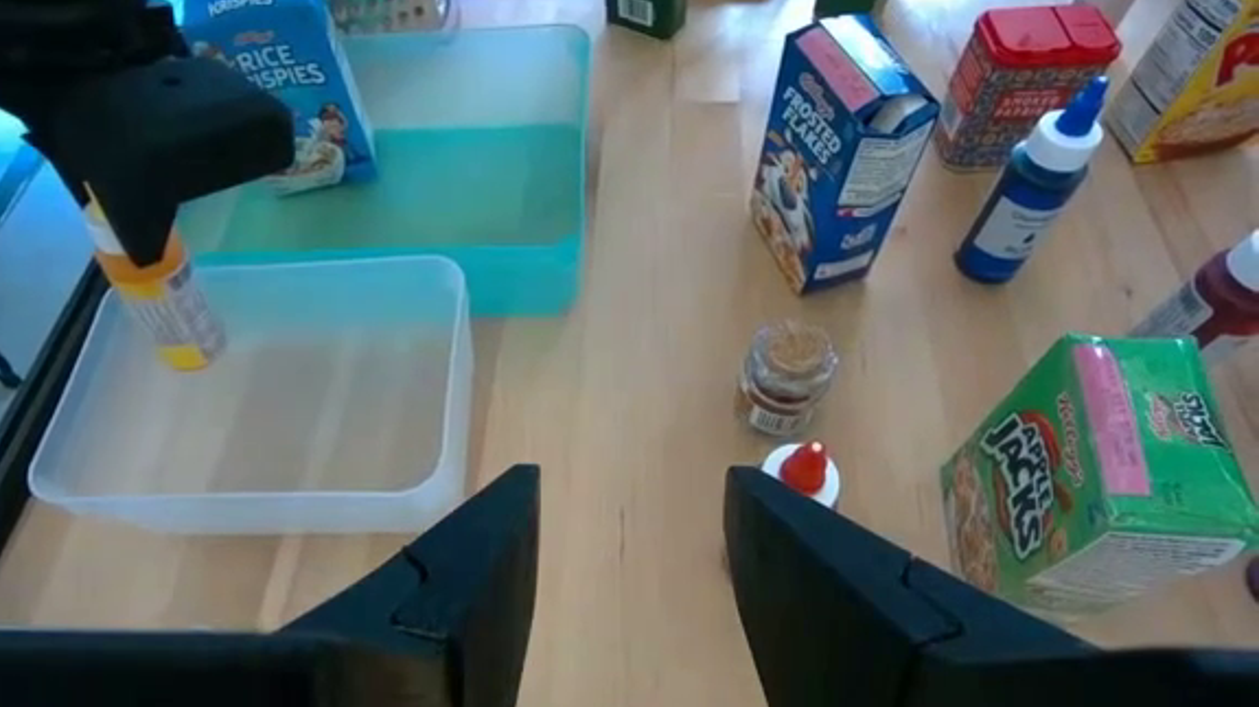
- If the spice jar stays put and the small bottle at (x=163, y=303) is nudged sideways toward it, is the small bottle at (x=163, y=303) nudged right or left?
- Right.
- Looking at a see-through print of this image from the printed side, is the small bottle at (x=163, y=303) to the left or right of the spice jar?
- Left.
